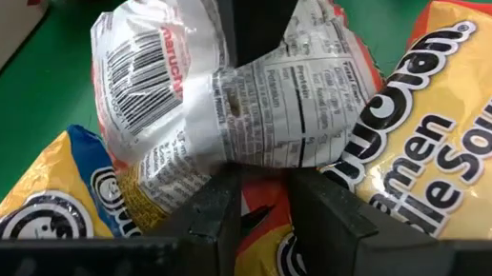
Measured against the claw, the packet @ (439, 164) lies right.
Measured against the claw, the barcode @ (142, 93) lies left.
